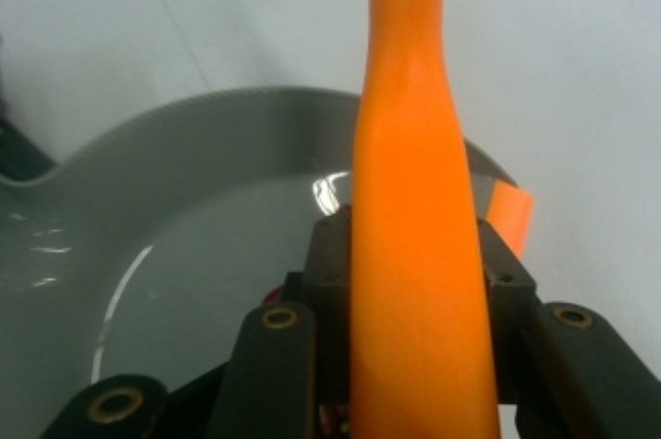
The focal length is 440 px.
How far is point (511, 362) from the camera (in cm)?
7.8
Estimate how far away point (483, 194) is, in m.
0.163
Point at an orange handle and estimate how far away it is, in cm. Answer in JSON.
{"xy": [424, 401], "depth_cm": 6.7}
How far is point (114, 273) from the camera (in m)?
0.160
